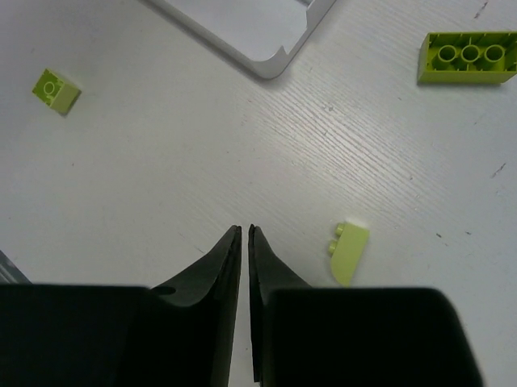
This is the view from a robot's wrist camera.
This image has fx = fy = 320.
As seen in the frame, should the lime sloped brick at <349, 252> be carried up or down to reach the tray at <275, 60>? Up
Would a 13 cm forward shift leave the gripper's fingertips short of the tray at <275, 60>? Yes
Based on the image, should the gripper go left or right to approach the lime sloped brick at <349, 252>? Right
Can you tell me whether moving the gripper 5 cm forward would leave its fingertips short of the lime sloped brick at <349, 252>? No
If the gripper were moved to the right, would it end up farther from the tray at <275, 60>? No
